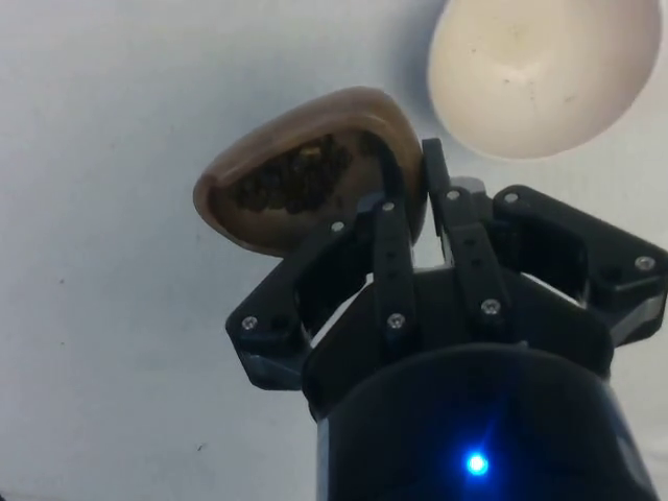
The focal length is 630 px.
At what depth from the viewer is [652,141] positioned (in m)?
0.408

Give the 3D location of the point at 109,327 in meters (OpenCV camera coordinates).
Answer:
(-0.189, 0.054, 0.530)

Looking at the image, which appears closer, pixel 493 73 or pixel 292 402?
pixel 493 73

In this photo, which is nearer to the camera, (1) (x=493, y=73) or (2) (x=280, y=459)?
(1) (x=493, y=73)

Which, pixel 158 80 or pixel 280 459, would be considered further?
pixel 280 459

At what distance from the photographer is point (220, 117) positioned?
411 millimetres

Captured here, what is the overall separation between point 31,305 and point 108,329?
62 mm

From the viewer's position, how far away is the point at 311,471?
2.079 feet

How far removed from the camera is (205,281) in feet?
1.622

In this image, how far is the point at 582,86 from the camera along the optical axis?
38.0 cm

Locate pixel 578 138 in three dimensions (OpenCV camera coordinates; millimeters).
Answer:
(147, -75, 387)

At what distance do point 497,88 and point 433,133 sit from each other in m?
0.048

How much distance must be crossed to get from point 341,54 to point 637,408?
1.320 ft

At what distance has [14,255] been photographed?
0.489m

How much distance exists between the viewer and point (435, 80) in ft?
1.177

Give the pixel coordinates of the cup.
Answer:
(261, 146)

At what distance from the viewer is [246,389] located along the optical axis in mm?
568

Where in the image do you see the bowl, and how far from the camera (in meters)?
(533,72), 0.376 meters

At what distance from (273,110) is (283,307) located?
27.2 cm
